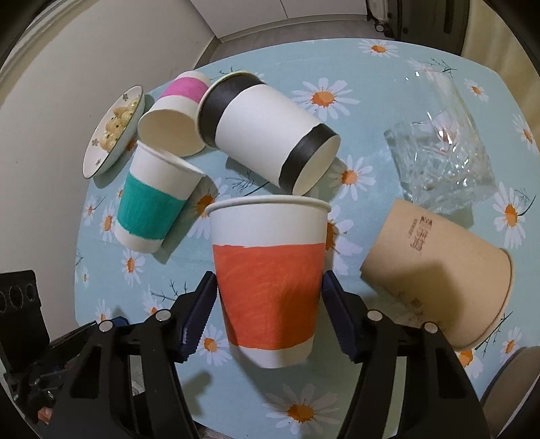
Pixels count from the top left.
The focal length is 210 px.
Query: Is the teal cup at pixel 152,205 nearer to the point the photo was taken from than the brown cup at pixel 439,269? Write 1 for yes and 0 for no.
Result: 0
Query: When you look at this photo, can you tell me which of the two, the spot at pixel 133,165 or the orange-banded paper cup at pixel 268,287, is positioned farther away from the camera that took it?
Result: The spot at pixel 133,165, by depth.
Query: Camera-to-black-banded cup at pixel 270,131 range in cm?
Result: It's roughly 11.7 cm from the lens.
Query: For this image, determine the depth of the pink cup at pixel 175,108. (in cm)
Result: 15.3 cm.
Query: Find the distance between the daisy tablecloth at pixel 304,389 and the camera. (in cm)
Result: 12.7 cm from the camera.
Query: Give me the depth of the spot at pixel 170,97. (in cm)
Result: 15.8 cm from the camera.
